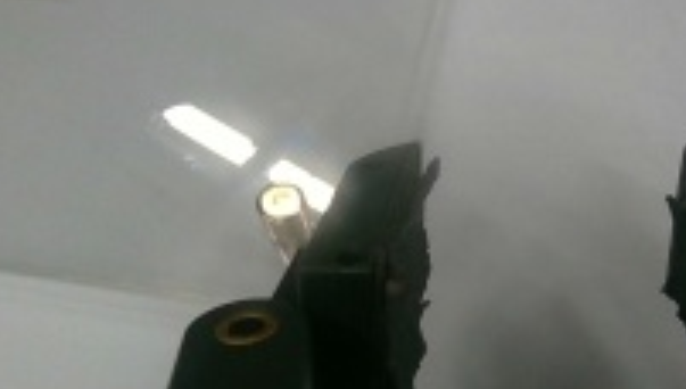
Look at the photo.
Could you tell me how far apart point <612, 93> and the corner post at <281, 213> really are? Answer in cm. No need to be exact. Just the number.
7
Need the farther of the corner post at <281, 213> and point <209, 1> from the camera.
point <209, 1>
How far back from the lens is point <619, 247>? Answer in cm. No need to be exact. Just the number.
13
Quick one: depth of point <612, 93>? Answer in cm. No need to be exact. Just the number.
15
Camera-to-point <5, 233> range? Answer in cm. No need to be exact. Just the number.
15
